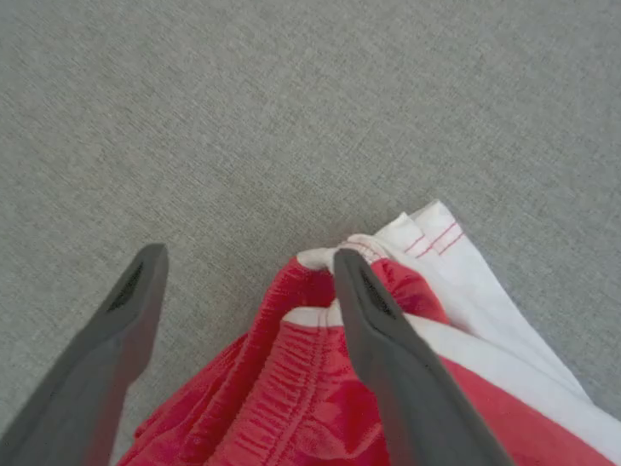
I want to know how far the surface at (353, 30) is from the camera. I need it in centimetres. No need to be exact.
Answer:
Around 19 cm
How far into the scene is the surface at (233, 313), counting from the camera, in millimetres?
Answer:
Around 170 mm
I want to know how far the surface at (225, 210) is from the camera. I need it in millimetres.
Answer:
Around 172 mm
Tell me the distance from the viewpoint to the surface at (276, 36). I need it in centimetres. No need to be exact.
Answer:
Around 18 cm
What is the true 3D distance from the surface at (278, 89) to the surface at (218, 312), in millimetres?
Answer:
Around 98 mm
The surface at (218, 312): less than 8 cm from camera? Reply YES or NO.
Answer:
NO
